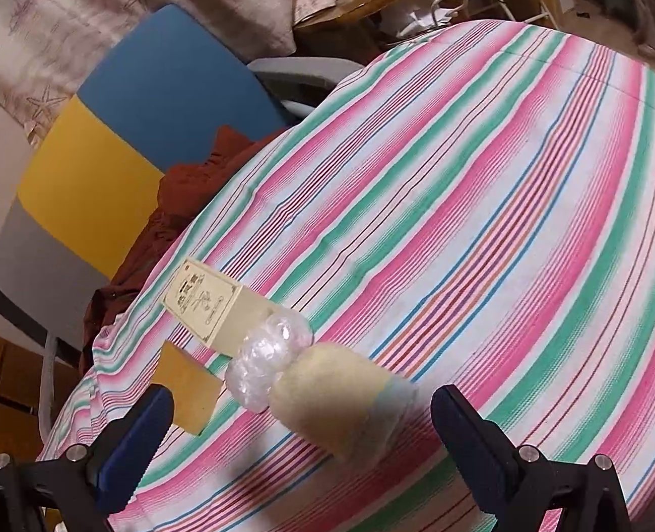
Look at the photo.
Question: camera to the bubble wrap @ [265, 360] distance pls
Answer: About 18.7 centimeters.

Question: Give me the depth of the fuzzy roll @ [338, 406].
Answer: About 13.8 centimeters.

Question: Tell which is farther away: pixel [332, 442] or pixel [274, 375].
Answer: Pixel [274, 375].

Question: Between pixel [455, 204] and pixel [115, 394], which is at greater depth?
Answer: Pixel [115, 394].

Question: Need depth of pixel [132, 291] from the camera.
Answer: About 59.0 centimeters.

Question: What distance separates pixel [180, 148] from the camera?
Answer: About 73.7 centimeters.

